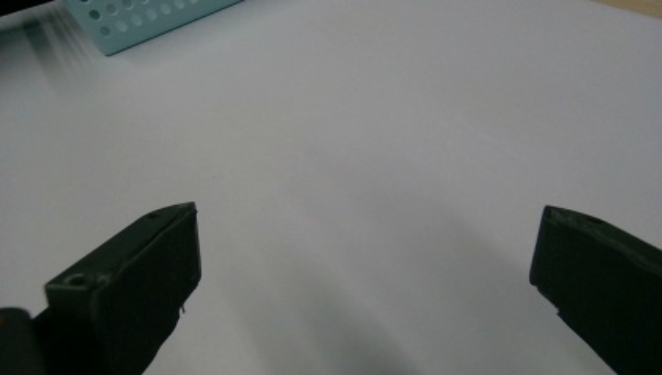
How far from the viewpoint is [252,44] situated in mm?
327

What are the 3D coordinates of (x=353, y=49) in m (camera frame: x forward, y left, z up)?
(0.302, -0.021, 0.123)

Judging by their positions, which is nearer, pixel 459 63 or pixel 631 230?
pixel 631 230

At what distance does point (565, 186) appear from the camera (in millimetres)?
191

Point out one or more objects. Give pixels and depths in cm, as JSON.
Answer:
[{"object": "basket", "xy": [141, 24], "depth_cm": 33.3}]

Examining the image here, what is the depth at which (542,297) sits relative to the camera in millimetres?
156

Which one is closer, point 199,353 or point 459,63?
point 199,353

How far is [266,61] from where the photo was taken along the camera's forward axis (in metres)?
0.30

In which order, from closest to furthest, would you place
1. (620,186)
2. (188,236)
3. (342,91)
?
(188,236), (620,186), (342,91)

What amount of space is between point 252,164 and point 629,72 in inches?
11.02

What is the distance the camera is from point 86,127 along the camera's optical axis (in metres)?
0.27

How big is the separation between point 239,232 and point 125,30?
0.876 feet

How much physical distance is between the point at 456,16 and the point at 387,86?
0.412 feet

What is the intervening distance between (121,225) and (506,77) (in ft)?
0.95

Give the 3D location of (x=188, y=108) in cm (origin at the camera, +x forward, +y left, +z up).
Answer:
(27.5, 11.6, 6.4)

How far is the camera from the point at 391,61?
284mm

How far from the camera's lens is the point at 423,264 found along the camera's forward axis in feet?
0.56

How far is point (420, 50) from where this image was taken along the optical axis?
29.0 cm
